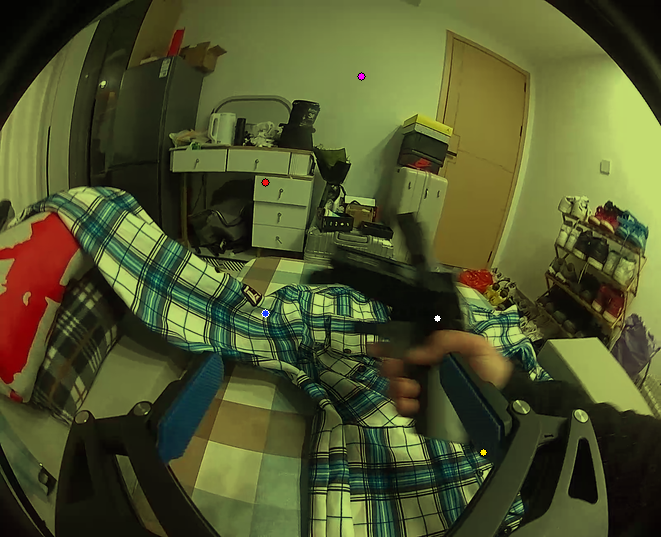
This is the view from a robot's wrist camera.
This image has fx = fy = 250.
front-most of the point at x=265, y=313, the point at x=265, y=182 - the point at x=265, y=313
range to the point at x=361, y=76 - 1.42 metres
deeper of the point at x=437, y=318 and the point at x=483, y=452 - the point at x=437, y=318
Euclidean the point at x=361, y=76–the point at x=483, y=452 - 2.10 metres
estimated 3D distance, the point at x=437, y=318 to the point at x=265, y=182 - 1.42 metres
